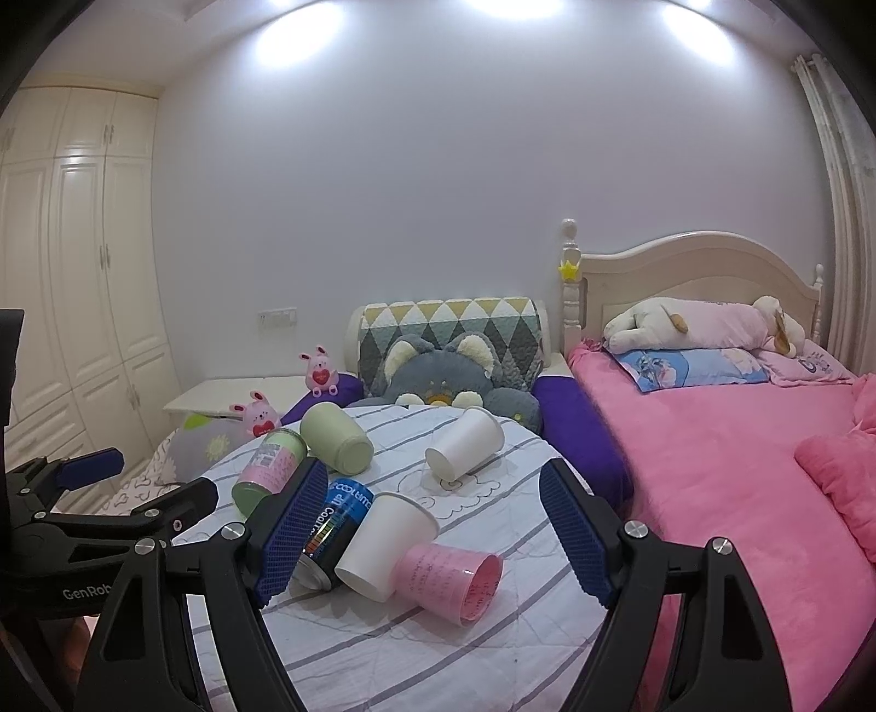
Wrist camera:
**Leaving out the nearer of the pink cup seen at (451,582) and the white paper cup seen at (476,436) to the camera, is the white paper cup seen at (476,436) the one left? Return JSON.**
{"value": "yes"}

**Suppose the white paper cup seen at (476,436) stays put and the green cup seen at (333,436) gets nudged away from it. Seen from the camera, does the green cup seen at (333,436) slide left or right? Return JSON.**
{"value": "left"}

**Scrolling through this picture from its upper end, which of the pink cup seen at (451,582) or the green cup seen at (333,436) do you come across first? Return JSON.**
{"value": "the green cup"}

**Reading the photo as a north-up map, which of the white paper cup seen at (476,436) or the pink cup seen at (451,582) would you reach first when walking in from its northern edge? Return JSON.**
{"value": "the white paper cup"}

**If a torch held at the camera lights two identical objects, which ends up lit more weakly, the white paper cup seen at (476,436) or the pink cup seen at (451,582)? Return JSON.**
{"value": "the white paper cup"}

